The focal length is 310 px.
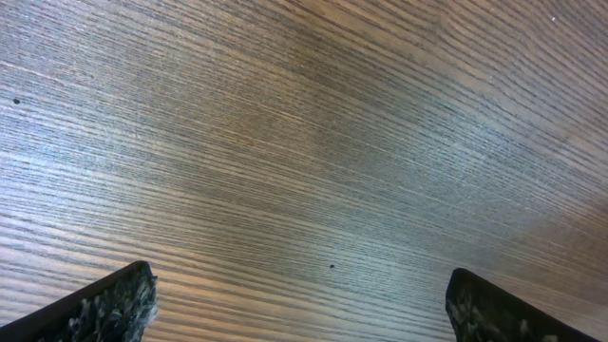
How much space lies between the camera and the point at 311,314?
7.60 inches

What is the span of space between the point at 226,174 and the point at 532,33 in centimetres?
15.0

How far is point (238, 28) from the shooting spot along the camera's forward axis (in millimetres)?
114

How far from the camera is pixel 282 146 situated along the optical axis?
0.139m

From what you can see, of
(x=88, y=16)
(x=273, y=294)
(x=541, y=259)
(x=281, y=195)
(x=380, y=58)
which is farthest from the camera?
(x=541, y=259)

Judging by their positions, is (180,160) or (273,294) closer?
(180,160)

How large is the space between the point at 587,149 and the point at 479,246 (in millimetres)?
80

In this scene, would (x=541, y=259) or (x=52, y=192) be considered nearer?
(x=52, y=192)

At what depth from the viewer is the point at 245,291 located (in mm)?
174

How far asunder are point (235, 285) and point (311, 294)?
0.046 metres

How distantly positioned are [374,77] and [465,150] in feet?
0.214

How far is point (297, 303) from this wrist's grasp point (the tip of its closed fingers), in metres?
0.102

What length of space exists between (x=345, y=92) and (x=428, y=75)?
3.8 centimetres

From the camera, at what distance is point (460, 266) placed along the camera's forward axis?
0.197m

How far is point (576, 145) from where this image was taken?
0.168 m

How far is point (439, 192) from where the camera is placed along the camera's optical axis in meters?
0.166

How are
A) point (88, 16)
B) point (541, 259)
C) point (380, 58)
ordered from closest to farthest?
point (88, 16) < point (380, 58) < point (541, 259)

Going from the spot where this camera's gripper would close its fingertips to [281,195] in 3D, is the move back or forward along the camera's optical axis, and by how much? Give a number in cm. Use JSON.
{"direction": "forward", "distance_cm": 5.5}

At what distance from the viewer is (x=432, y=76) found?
5.35 inches

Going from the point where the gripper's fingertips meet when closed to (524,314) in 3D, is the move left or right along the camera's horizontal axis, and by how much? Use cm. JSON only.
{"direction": "right", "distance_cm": 4.8}

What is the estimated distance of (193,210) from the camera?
14.5 centimetres

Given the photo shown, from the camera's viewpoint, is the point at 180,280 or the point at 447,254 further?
the point at 447,254

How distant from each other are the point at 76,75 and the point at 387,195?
0.144m

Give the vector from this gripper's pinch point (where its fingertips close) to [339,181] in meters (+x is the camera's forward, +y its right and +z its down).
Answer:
(0.057, 0.018, -0.029)

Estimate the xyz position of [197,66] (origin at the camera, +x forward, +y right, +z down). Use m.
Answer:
(0.118, -0.041, -0.041)

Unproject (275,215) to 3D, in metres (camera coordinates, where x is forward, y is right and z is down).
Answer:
(0.155, -0.014, 0.022)

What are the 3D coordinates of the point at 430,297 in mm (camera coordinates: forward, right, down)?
(206, 85, 85)
